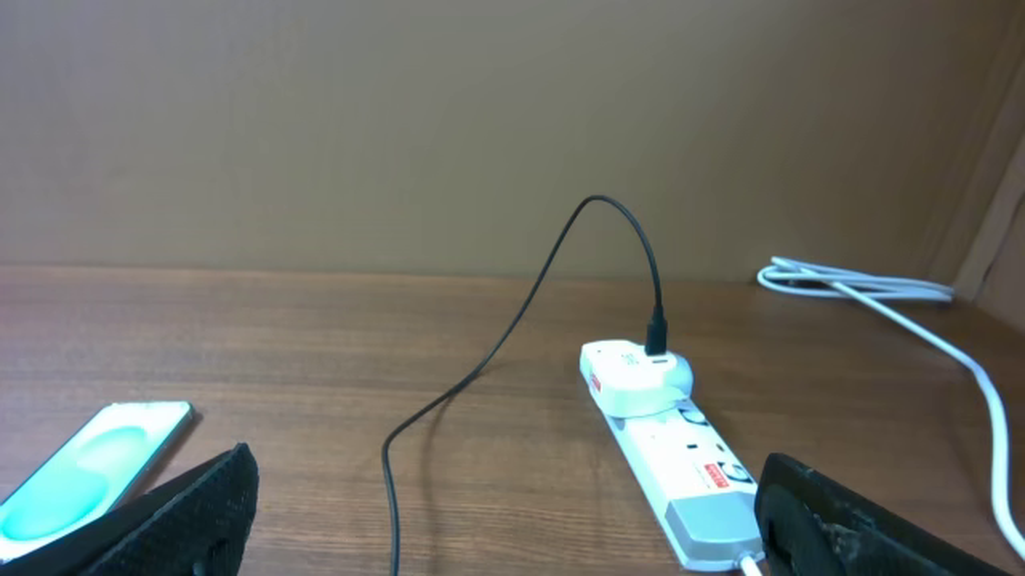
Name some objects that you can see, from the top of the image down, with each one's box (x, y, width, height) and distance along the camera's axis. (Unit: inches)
1. white power cord: [758, 258, 267, 302], 24.4 in
2. white power strip: [580, 341, 184, 230], 11.9 in
3. white plug adapter: [580, 341, 113, 77], 14.0 in

